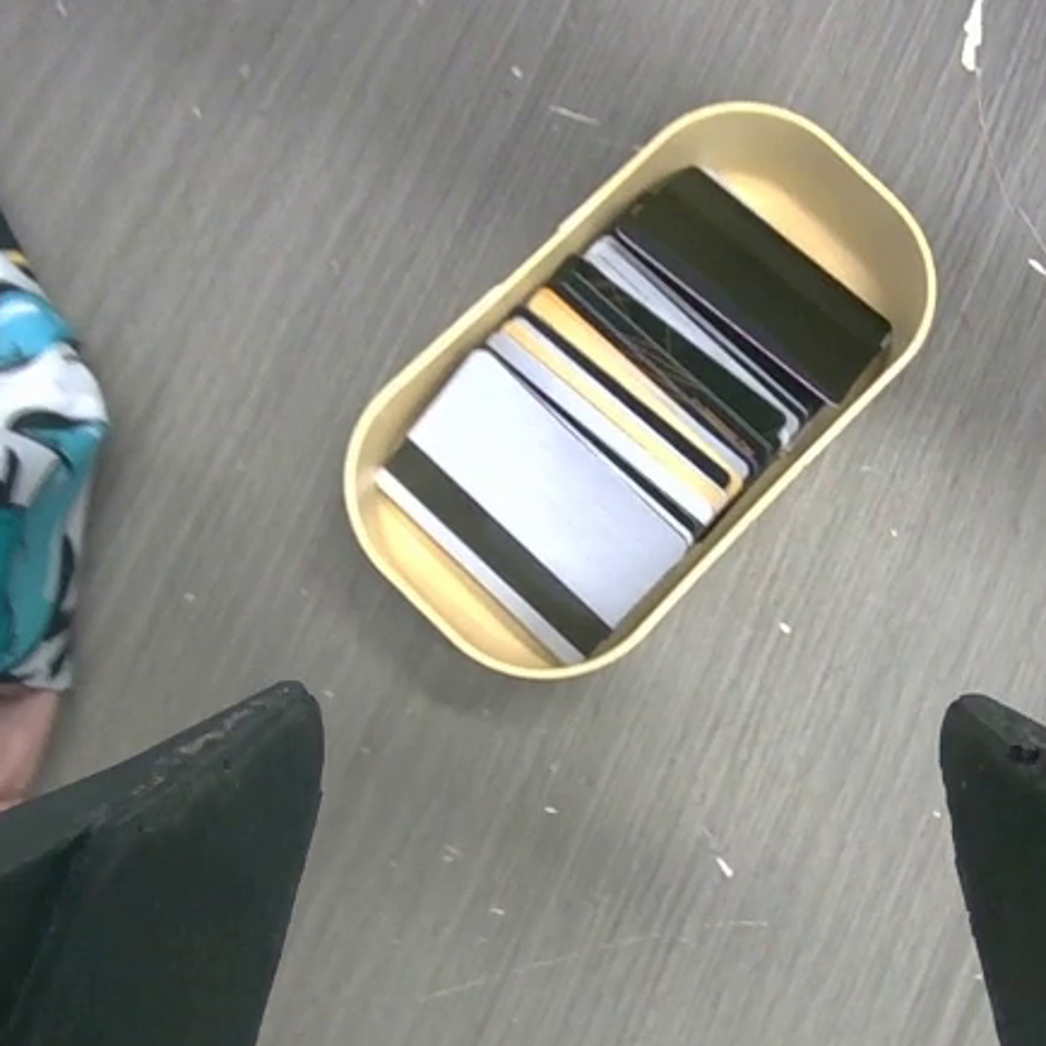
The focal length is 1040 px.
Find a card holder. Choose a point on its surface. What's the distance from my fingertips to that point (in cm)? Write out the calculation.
Where the fingertips would meet: pixel (626, 708), depth: about 14.9 cm
Card holder: pixel (619, 407), depth: about 31.3 cm
Forward = object depth - fingertip depth = 31.3 - 14.9 = 16.4 cm
Right of the fingertips: about -0.5 cm
Down from the fingertips: about -7.1 cm
Straight-line distance = sqrt(forward^2 + right^2 + down^2) = sqrt(16.4^2 + (-0.5)^2 + (-7.1)^2) = 17.9 cm
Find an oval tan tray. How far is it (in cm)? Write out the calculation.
Position in the image: (761, 145)
Edges: (418, 608), (862, 164)
Apparent size = sqrt((862 - 418)^2 + (608 - 164)^2) = 628 px
Physical size: about 19.3 cm
Depth = focal length * physical size / apparent size = 1040 * 19.3 / 628 = 32.0 cm
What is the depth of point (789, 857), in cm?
33.2
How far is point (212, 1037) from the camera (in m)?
0.112
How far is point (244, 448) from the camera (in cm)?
33.2
